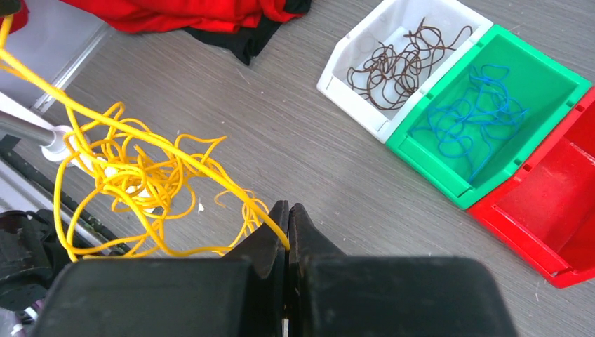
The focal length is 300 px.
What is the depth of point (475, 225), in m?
0.371
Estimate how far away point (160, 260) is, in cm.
3.4
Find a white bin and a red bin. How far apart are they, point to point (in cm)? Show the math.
White bin: pixel (395, 17), depth ≈ 41.4 cm
Red bin: pixel (536, 210), depth ≈ 36.6 cm
Offset in the image plane ≈ 30.3 cm
Depth offset = 41.4 - 36.6 = 4.8 cm
Distance = √(offset in the image plane² + depth offset²) = √(30.3² + 4.8²) = 30.7 cm
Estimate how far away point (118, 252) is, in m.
0.415
